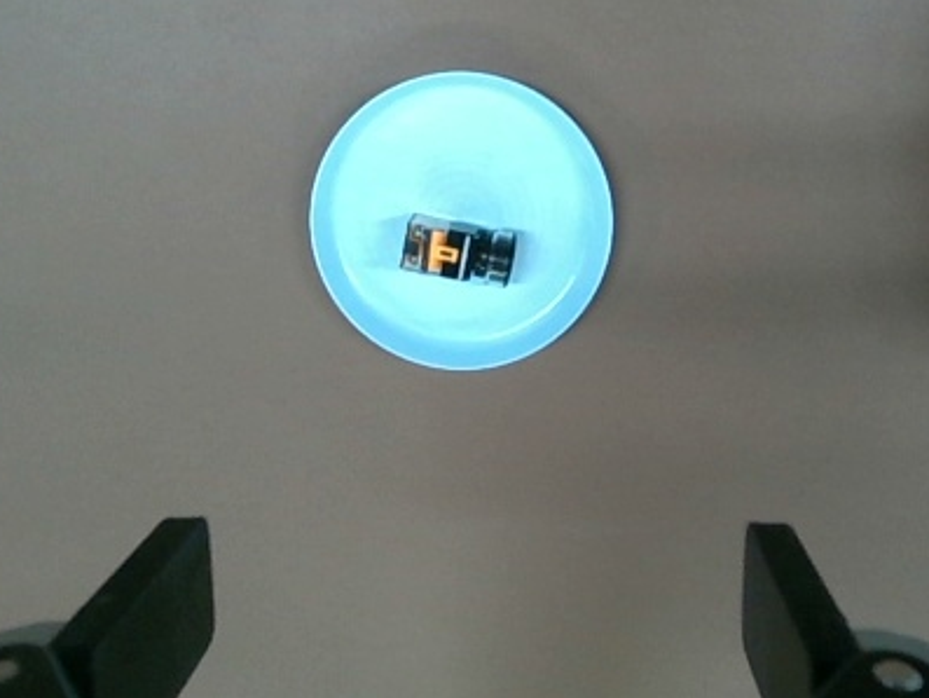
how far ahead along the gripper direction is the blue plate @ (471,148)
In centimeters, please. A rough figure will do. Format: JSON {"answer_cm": 41}
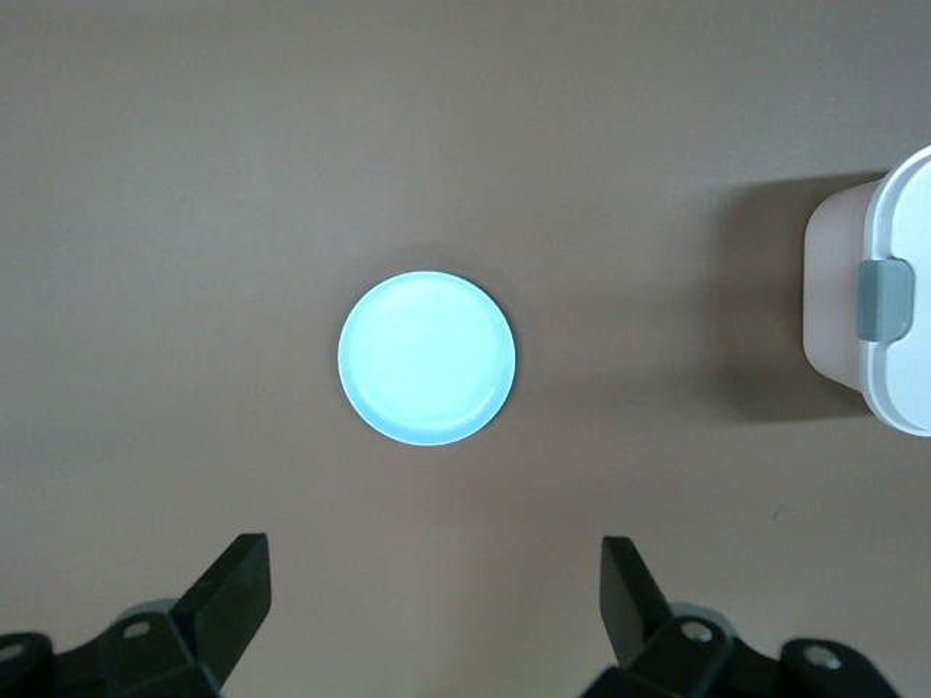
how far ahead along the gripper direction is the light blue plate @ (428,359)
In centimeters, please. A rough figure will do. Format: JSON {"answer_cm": 45}
